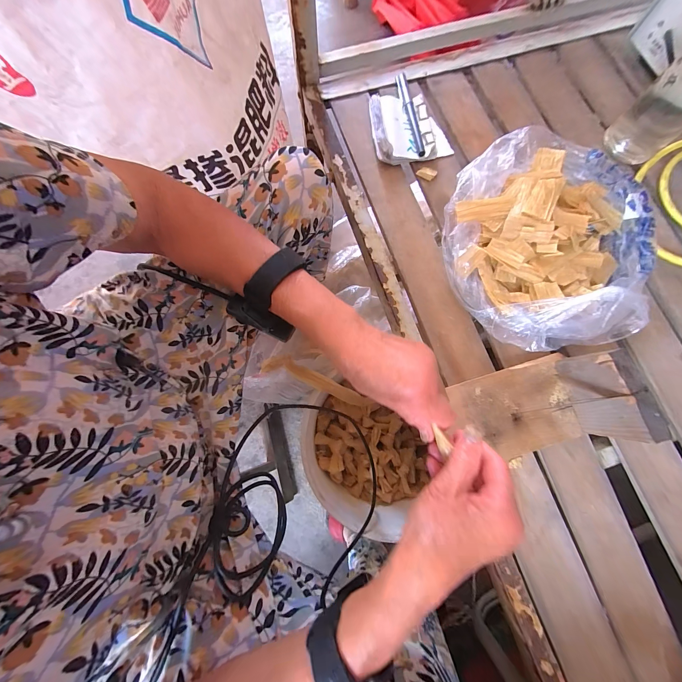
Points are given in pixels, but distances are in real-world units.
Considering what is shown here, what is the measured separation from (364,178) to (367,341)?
26.1 centimetres

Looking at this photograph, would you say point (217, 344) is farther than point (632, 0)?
No

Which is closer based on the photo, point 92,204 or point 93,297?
point 92,204

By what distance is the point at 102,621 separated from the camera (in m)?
0.185

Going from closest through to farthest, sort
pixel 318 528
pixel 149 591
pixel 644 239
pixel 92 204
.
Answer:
pixel 92 204 < pixel 149 591 < pixel 644 239 < pixel 318 528

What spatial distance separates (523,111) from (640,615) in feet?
2.057

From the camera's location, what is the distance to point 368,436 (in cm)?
50.8

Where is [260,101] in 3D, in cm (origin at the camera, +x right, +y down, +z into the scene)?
(-10.2, -30.3, 36.4)

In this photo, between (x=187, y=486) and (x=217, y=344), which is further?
(x=217, y=344)

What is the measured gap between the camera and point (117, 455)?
22.3 cm

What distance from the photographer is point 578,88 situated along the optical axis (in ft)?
1.408

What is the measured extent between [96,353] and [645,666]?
1.955ft

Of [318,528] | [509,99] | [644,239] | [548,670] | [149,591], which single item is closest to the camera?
[149,591]

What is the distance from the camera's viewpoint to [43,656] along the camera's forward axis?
0.150m

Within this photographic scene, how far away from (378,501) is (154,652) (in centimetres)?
33.8

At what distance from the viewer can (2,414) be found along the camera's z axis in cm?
15.3

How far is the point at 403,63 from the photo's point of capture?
43.2 centimetres

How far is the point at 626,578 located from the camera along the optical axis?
0.293 metres

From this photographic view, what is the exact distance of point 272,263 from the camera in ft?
0.803

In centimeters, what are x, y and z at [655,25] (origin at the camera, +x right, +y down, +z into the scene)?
(44.0, -44.2, 40.3)

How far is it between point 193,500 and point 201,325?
0.559 feet

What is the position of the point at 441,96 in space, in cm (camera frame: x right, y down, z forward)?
(14.8, -36.1, 42.5)

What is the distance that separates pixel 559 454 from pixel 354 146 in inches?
18.00
